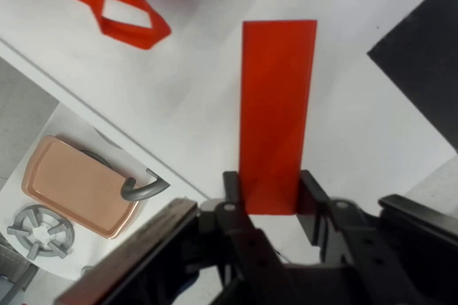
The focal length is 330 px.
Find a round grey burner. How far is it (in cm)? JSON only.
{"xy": [33, 213], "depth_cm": 69.2}
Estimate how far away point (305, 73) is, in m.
0.143
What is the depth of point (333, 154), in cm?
21.0
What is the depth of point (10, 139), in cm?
113.5
